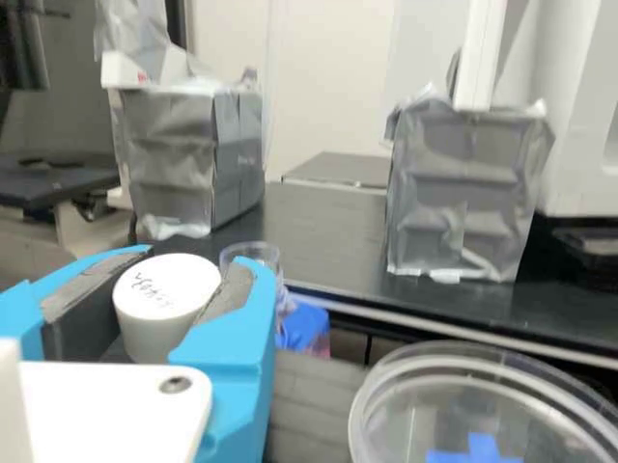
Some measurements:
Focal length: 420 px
I want to know how far the point at column 273, row 188 is from the camera. No need to be exact. 500 millimeters.
If you stretched a string from the point at column 206, row 151 straight to the point at column 122, row 15, how long would it be? No need to be exact. 111 millimeters.
Depth to the point at column 206, row 151, please. No need to be exact. 332 millimeters.
Is the distance from the camera to the point at column 113, row 176 smaller than the distance from the camera to the point at column 122, row 15? No.
